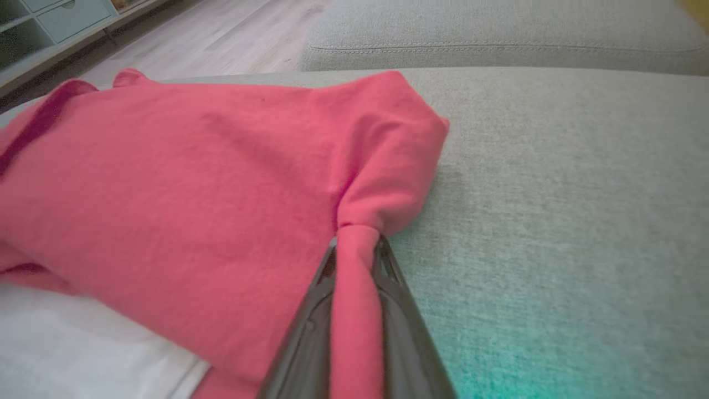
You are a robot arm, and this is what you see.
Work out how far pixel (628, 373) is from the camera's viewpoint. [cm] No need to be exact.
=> Roughly 7 cm from the viewpoint.
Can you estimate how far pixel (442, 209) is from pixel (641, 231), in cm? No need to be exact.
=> My estimate is 8 cm.
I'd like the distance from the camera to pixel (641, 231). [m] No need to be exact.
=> Maybe 0.10 m.
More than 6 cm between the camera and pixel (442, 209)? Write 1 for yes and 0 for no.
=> 1
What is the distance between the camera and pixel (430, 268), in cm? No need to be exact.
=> Around 10 cm.
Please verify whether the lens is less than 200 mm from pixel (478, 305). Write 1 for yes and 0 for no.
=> 1
